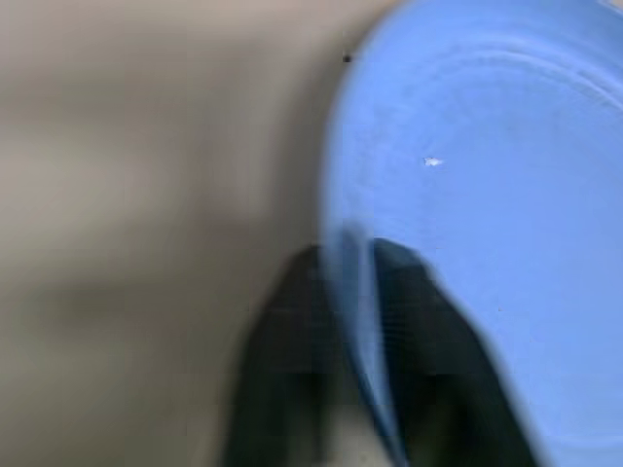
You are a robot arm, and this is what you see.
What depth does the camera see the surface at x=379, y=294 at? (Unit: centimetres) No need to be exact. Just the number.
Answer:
8
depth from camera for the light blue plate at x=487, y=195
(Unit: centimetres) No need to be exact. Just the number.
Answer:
13
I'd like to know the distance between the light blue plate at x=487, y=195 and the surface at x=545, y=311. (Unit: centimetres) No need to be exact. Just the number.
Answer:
4
